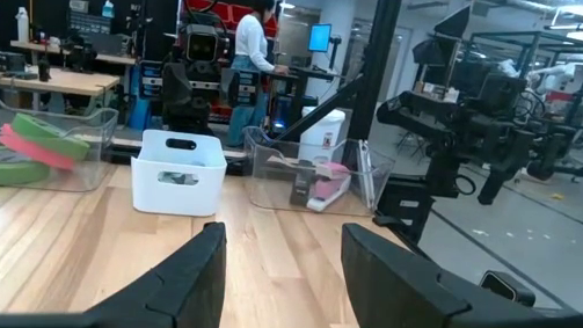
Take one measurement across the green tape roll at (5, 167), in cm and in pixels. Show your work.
Physical size ≈ 5.8 cm
Edge pixels: (5, 147), (5, 184)
Size in the image = 184 − 147 = 37 px
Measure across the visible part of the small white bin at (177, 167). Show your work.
Physical size ≈ 12.7 cm
Edge pixels: (133, 168), (222, 179)
Size in the image = √((222 − 133)² + (179 − 168)²) = 90 px
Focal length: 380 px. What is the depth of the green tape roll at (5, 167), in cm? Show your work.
Distance = focal length × physical size / size in the image = 380 × 5.8 / 37 = 59.6 cm
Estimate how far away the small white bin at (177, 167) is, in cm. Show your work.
Distance = focal length × physical size / size in the image = 380 × 12.7 / 90 = 53.6 cm
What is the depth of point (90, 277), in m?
0.391
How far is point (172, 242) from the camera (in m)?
0.484
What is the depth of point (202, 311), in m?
0.074
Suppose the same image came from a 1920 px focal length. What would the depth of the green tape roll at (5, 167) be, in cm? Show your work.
Distance = focal length × physical size / size in the image = 1920 × 5.8 / 37 = 301.0 cm
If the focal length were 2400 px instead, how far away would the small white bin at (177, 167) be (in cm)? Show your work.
Distance = focal length × physical size / size in the image = 2400 × 12.7 / 90 = 338.7 cm
